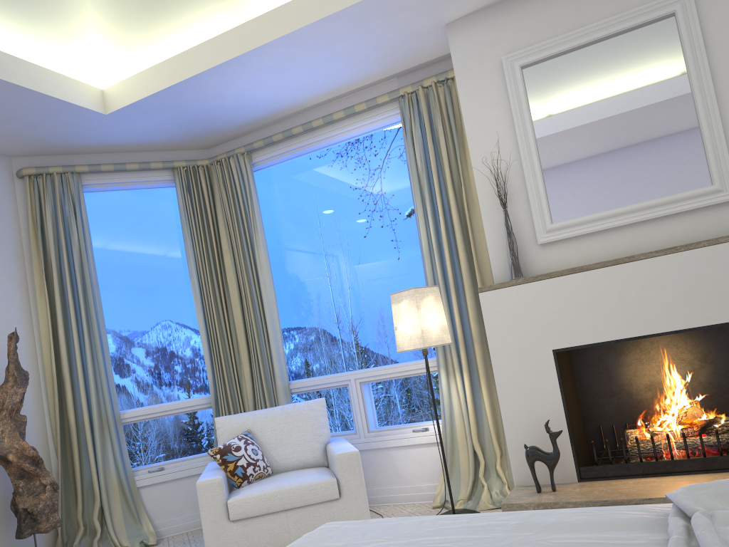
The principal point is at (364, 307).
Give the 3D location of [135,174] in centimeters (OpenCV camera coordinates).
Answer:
(-152, -88, 418)

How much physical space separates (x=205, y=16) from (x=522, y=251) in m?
2.04

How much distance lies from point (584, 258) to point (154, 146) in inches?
111

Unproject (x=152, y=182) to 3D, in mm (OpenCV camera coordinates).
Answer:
(-1422, -837, 4233)

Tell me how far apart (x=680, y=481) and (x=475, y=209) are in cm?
169

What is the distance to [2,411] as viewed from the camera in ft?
11.1

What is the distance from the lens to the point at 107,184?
4.13 m

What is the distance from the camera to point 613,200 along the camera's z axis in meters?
2.88

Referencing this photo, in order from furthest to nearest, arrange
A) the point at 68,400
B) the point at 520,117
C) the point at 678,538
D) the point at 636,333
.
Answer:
1. the point at 68,400
2. the point at 520,117
3. the point at 636,333
4. the point at 678,538

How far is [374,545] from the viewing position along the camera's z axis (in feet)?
4.21

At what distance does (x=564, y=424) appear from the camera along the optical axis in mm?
2886

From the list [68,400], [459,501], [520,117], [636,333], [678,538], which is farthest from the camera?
[68,400]

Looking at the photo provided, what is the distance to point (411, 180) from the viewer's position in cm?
369

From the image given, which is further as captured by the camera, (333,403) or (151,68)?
(333,403)

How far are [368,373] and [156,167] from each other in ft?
6.41

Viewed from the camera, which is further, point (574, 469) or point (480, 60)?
point (480, 60)

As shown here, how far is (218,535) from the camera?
2.97m

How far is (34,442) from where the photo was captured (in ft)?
12.2

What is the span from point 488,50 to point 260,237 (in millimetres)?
1836

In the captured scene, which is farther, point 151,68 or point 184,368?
point 184,368

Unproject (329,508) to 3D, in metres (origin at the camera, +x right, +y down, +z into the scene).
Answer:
(-0.17, 0.98, 3.07)

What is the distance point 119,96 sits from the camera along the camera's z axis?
3.54 metres

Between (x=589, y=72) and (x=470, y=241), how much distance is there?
102 centimetres
